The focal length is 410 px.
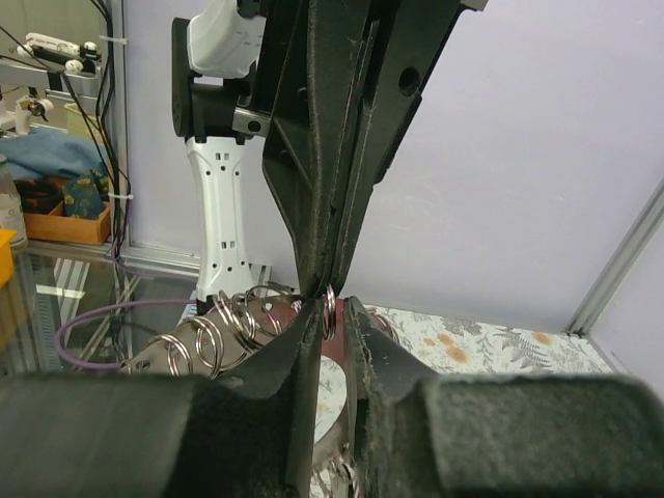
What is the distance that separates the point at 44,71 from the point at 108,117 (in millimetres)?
103

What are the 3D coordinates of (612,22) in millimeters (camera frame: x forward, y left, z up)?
(640, -441, 369)

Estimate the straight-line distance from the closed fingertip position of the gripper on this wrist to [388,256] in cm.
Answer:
70.8

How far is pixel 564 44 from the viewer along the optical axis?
2.146 ft

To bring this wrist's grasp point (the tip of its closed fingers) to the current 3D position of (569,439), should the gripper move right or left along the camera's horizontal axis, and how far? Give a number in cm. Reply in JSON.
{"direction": "right", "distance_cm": 1.9}

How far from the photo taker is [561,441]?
1.22 inches

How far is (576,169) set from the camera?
763 mm

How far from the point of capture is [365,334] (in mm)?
104

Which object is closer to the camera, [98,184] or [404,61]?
[404,61]

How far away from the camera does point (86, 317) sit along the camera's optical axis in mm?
621

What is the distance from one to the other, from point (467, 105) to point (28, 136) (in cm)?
91.3

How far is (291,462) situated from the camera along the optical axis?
65 mm

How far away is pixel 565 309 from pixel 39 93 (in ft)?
4.808

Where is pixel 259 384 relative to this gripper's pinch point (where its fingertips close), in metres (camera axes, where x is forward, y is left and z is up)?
(-0.078, 0.013, -0.005)

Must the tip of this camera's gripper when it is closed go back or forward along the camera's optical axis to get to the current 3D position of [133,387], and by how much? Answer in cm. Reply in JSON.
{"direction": "back", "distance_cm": 11.5}

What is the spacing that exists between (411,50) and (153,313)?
25.35 inches

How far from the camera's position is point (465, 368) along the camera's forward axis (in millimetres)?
714

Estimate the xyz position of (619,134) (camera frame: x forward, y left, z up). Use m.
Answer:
(0.732, -0.518, 0.218)

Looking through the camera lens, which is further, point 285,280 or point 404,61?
point 285,280

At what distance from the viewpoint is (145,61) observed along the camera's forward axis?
0.645m

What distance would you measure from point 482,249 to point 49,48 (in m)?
1.703

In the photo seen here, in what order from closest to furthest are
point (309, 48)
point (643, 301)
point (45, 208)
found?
point (309, 48)
point (45, 208)
point (643, 301)

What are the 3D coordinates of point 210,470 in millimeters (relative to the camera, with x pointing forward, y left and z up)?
(32, 10, -17)

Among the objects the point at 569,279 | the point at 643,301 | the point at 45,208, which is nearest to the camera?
the point at 45,208

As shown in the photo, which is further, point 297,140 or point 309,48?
point 297,140

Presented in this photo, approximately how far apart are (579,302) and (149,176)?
955 millimetres

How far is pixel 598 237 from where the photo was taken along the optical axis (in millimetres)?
841
